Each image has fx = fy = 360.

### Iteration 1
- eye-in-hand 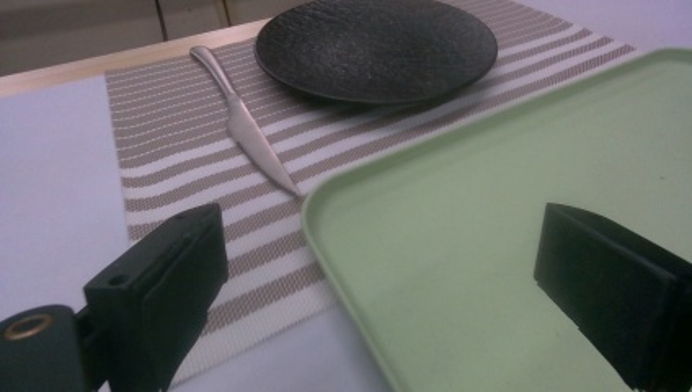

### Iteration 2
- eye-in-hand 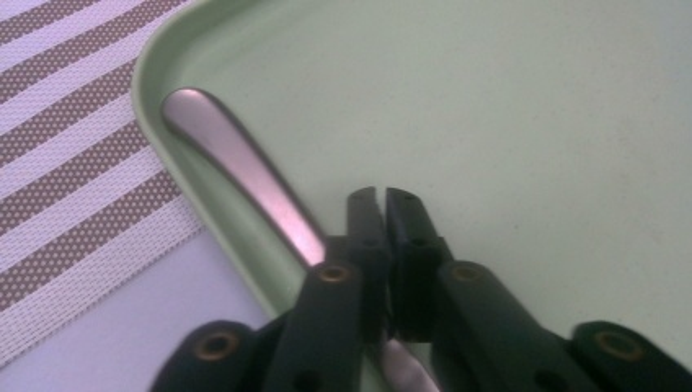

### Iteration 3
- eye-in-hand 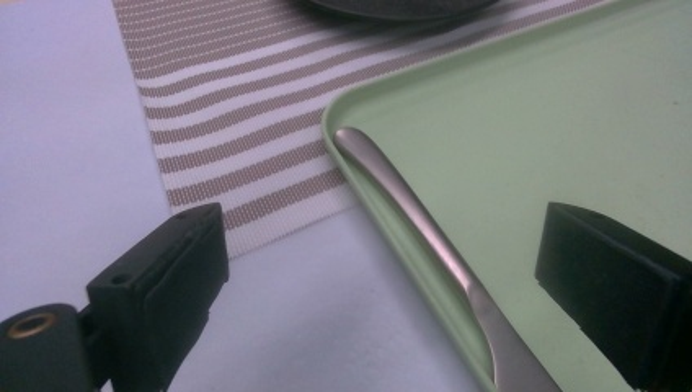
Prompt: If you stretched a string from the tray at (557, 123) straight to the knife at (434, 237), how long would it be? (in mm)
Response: Looks like 115 millimetres.

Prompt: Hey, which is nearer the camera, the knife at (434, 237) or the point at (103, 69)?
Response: Looks like the knife at (434, 237).

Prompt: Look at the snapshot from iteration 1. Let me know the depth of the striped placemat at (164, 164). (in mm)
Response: About 236 millimetres from the camera.

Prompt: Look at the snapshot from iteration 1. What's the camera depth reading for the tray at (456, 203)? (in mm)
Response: That's 207 millimetres.

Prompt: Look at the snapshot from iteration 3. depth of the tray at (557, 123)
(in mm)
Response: About 211 millimetres from the camera.

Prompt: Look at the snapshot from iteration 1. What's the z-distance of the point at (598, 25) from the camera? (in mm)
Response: Its depth is about 376 millimetres.

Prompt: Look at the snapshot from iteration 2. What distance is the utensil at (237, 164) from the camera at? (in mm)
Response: I'd estimate 117 millimetres.

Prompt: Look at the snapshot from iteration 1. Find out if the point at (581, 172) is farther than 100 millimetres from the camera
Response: yes

